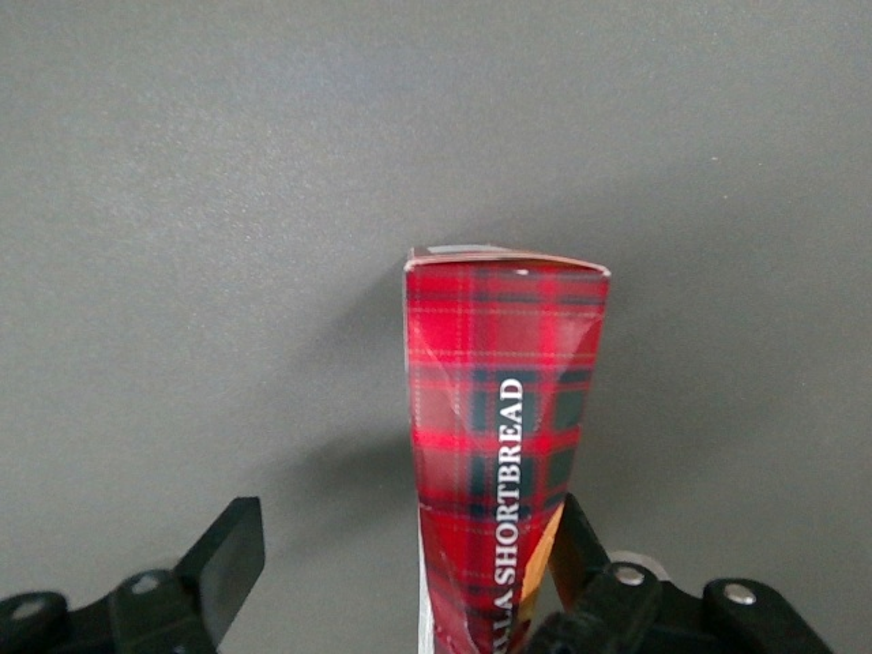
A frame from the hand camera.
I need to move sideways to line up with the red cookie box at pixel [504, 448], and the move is 1.0 in to the right.
